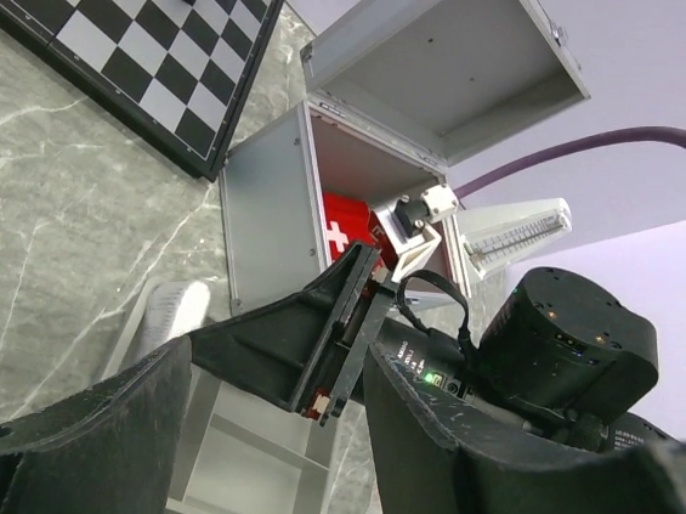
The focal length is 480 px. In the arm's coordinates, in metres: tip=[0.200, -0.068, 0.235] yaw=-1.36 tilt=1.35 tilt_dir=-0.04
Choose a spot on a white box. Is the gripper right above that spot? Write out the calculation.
White box: pixel (417, 84)
Where the gripper would land: (17, 405)
Gap right in the picture: about 0.225 m
Gap up in the picture: about 0.306 m
Picture right, in the arm's axes = (cos(yaw), sin(yaw)) = (cos(-1.36), sin(-1.36)) = (0.209, -0.978)
Picture up, in the arm's axes = (-sin(yaw), cos(yaw)) = (0.978, 0.209)
Move = gap right * picture right + gap up * picture up = 0.225 * (0.209, -0.978) + 0.306 * (0.978, 0.209) = (0.346, -0.156) m
Target = tip + move = (0.200, -0.068) + (0.346, -0.156) = (0.546, -0.224) m
Distance to move = sqrt(0.346^2 + (-0.156)^2) = 0.380 m
Lined up (within 0.02 m)? 0.380 >= 0.02, so no
